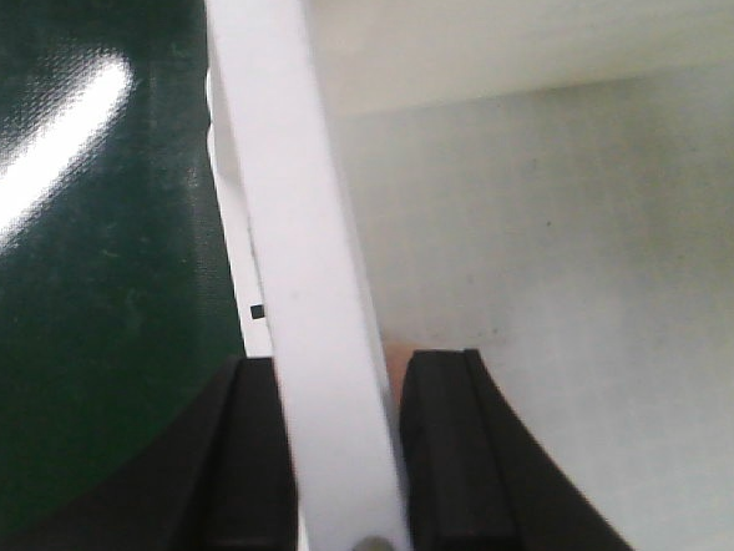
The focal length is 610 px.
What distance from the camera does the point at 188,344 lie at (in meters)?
0.315

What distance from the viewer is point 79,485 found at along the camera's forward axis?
29.6 cm

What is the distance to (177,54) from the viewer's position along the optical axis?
34.5 cm

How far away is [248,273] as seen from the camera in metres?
0.295

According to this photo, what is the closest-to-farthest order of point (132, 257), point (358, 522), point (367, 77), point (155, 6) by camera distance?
point (358, 522)
point (367, 77)
point (132, 257)
point (155, 6)

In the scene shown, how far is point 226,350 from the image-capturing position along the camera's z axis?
0.318 m

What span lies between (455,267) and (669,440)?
0.480ft

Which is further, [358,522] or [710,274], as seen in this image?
[710,274]

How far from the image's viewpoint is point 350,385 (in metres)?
0.090

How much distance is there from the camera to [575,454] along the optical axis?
0.327 m

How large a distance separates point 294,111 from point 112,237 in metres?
0.253

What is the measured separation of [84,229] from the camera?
31.7cm

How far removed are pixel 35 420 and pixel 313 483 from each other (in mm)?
263

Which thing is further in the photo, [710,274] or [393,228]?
[710,274]

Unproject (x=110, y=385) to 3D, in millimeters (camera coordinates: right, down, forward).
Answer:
(-126, 54, 305)

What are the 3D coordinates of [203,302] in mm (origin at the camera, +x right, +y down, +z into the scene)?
(-85, 14, 321)

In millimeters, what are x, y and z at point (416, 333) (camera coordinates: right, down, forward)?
(26, 30, 319)

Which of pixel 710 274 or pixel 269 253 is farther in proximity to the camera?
pixel 710 274

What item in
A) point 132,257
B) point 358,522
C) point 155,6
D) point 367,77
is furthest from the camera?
point 155,6

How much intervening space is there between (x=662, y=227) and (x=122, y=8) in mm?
333

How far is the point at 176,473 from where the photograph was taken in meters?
0.079

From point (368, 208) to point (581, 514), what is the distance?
0.829 feet

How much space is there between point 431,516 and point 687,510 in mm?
316
